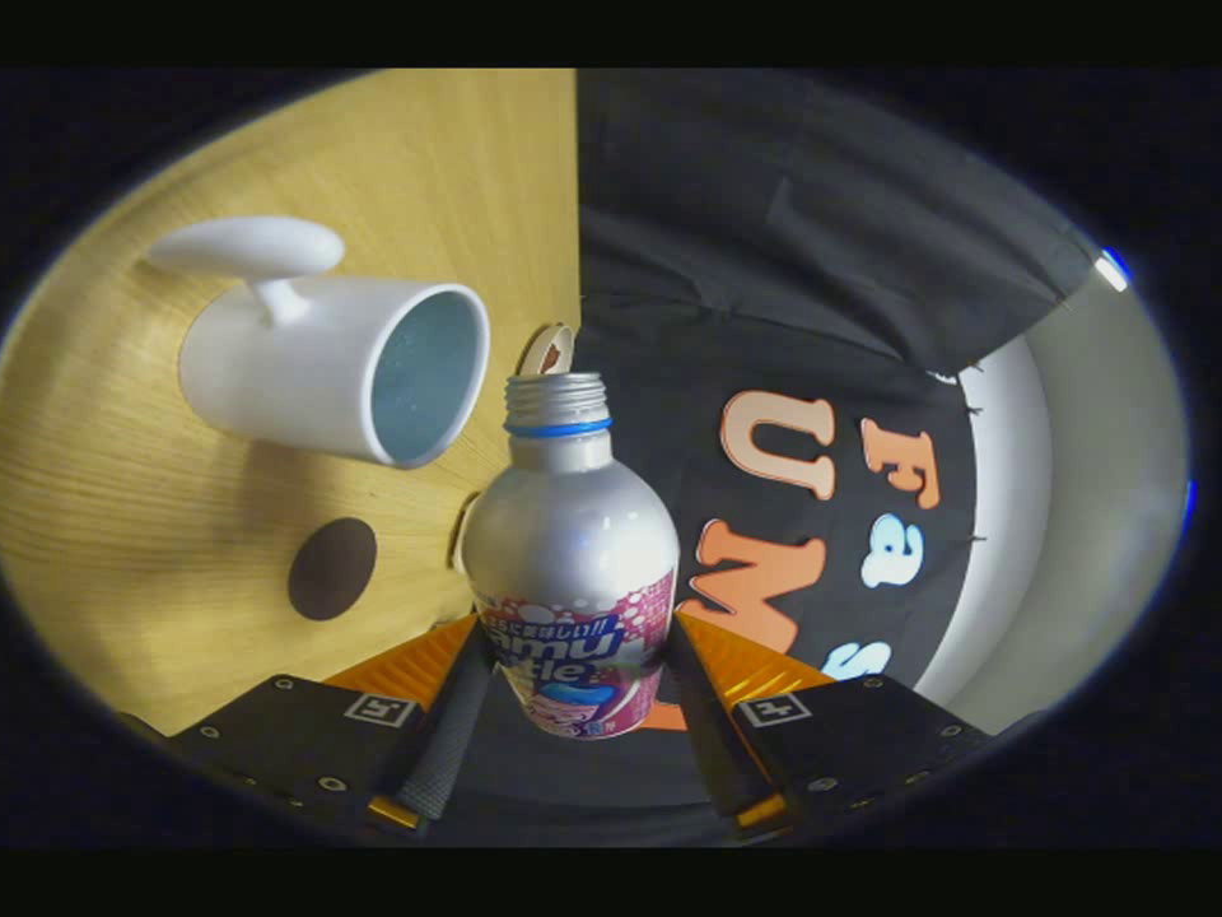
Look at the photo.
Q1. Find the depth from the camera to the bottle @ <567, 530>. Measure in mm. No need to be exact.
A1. about 101 millimeters

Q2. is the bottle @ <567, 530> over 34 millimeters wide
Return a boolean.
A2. true

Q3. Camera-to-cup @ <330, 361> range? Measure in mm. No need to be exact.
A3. about 93 millimeters

